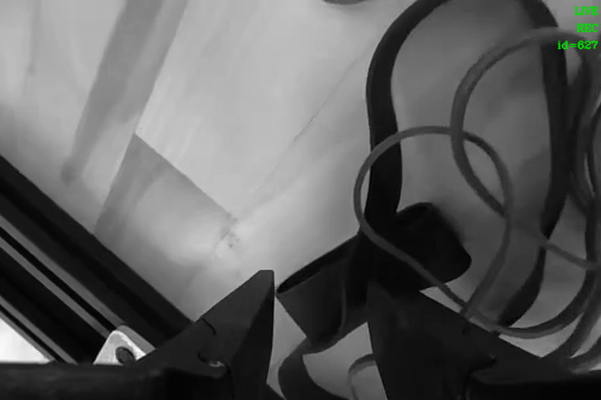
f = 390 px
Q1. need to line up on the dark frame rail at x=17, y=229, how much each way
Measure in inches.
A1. Adjust 4.3 in left and 0.1 in up.

